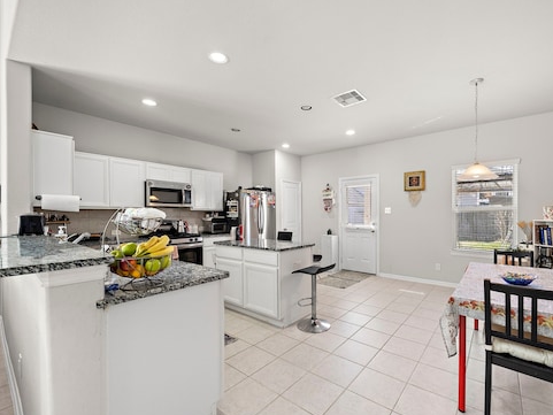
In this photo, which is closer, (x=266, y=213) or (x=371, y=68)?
(x=371, y=68)

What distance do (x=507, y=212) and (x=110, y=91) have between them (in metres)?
5.78

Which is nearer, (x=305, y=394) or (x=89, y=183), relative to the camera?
(x=305, y=394)

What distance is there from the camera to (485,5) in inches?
67.7

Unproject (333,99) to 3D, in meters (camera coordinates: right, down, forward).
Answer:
(0.76, -1.36, 3.36)

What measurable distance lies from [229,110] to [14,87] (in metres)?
2.07

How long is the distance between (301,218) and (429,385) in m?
4.89

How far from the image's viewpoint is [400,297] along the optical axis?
394 cm

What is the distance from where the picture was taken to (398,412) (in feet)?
5.56

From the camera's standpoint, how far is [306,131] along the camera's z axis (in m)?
4.71

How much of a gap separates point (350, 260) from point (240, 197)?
273 centimetres

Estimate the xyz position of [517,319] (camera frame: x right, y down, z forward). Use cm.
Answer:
(146, 67, 141)

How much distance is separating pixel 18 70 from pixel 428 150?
5.48 metres

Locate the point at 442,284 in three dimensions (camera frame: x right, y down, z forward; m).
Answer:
(2.97, 1.37, 4.36)

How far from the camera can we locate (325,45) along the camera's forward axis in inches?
90.8

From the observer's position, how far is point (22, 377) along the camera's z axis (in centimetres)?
192

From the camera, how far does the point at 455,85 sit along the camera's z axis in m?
2.83

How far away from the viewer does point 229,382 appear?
2194 millimetres

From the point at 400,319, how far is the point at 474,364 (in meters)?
1.05

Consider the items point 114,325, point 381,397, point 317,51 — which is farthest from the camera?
point 317,51

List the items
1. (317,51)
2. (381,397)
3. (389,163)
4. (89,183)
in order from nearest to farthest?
(381,397)
(317,51)
(89,183)
(389,163)

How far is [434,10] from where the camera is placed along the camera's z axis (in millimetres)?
1817

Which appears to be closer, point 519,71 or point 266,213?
point 519,71
